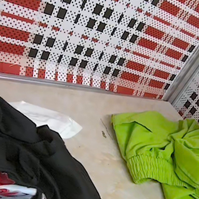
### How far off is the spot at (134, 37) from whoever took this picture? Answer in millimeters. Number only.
752

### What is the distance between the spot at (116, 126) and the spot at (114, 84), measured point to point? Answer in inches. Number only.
9.9

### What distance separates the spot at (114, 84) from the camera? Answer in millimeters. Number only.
819

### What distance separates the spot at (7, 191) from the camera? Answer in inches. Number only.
9.8

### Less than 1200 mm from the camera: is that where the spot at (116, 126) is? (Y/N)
Y

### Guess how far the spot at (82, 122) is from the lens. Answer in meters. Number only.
0.590

